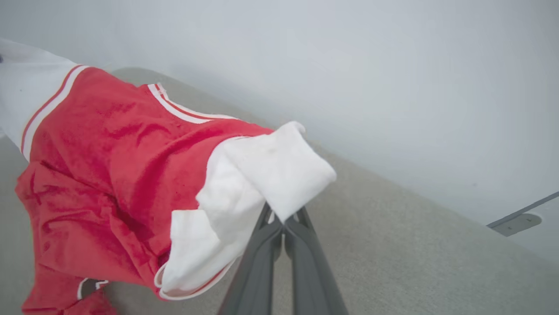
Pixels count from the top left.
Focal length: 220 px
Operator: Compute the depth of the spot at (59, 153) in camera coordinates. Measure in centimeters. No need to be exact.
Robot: The camera is 24 centimeters from the spot at (59, 153).
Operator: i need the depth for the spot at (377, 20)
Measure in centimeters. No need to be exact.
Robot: The spot at (377, 20) sits about 33 centimeters away.
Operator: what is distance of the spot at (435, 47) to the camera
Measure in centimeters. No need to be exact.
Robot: 33 centimeters.
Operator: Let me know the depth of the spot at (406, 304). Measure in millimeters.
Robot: The camera is 248 millimeters from the spot at (406, 304).
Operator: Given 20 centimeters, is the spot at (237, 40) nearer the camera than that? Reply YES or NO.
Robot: NO
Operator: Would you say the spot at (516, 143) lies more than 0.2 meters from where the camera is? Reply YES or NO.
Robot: YES
